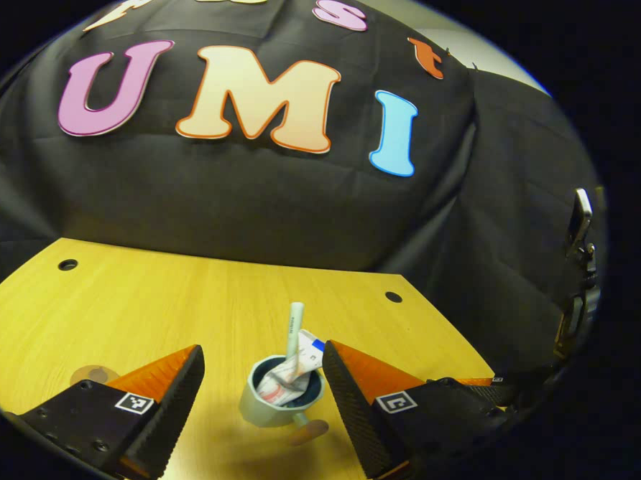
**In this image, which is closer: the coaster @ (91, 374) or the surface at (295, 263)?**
the coaster @ (91, 374)

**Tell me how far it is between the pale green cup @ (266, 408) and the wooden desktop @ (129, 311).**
30.8 cm

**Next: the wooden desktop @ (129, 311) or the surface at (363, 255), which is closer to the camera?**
the wooden desktop @ (129, 311)

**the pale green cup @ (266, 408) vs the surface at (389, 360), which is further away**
the surface at (389, 360)

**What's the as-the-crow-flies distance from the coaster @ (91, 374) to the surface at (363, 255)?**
71.3 cm

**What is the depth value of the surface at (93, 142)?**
27.6 cm

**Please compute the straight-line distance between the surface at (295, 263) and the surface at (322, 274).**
8.2 cm

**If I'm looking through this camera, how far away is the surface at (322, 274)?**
63.1 cm

